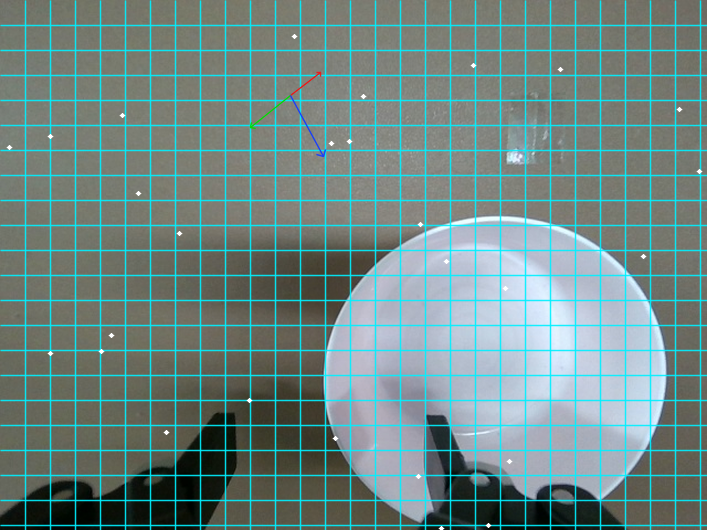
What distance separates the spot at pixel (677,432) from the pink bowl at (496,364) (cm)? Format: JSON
{"estimate_cm": 9.2}
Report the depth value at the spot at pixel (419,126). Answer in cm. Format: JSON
{"estimate_cm": 18.3}
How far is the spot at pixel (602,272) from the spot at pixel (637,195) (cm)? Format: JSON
{"estimate_cm": 5.5}
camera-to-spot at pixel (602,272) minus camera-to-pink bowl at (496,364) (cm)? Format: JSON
{"estimate_cm": -4.1}
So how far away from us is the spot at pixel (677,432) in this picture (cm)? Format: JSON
{"estimate_cm": 19.8}
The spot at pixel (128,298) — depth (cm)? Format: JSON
{"estimate_cm": 19.9}
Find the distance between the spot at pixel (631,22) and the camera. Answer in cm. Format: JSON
{"estimate_cm": 17.3}
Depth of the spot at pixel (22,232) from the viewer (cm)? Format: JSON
{"estimate_cm": 19.7}
